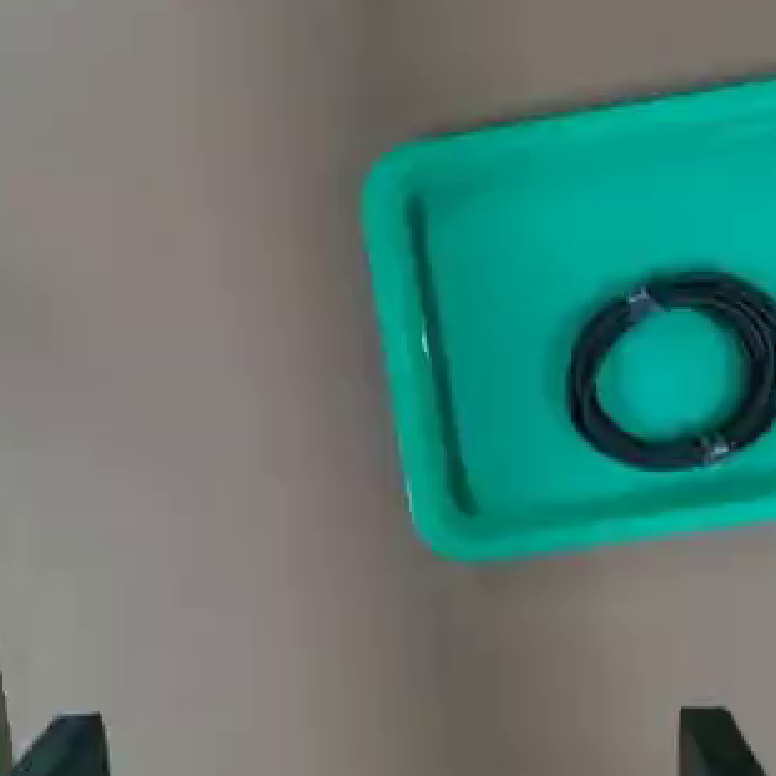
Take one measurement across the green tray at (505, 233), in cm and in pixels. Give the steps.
Physical size ≈ 26.6 cm
Edge pixels: (625, 106), (688, 530)
Apparent size = √((688 − 625)² + (530 − 106)²) = 429 px
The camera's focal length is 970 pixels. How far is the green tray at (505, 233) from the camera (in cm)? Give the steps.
Distance = focal length × physical size ÷ apparent size = 970 × 26.6 ÷ 429 = 60.1 cm
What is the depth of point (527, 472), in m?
0.63
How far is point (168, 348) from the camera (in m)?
0.65
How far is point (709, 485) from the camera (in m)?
0.62
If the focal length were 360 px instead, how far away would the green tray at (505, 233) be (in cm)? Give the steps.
Distance = focal length × physical size ÷ apparent size = 360 × 26.6 ÷ 429 = 22.3 cm
